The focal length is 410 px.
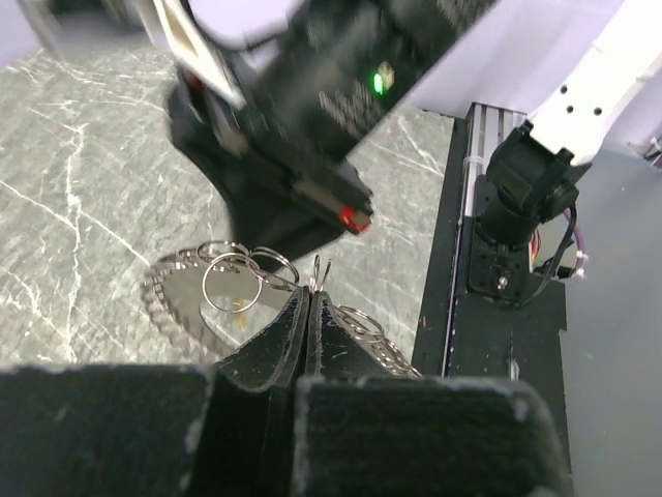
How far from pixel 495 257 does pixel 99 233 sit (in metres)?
0.460

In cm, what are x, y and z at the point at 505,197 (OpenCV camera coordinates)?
(19.4, -5.9, 44.6)

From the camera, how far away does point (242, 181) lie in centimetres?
17.9

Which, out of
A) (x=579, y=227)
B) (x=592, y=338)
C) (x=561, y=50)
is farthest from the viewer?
(x=561, y=50)

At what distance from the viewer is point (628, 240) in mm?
527

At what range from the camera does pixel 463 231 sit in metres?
0.509

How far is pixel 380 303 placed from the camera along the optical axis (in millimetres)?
439

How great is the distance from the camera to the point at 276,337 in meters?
0.098

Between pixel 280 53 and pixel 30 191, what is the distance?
0.472 m

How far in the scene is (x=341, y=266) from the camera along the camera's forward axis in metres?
0.464

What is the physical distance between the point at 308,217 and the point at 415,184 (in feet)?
1.247

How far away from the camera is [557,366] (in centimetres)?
40.9

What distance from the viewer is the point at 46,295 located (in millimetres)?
408

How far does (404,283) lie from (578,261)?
0.738ft

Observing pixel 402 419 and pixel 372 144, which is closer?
pixel 402 419

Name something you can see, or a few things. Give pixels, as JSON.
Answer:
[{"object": "keyring", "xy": [232, 284]}]

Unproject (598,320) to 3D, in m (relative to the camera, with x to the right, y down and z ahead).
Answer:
(0.300, 0.077, 0.448)

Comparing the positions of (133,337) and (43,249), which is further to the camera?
(43,249)
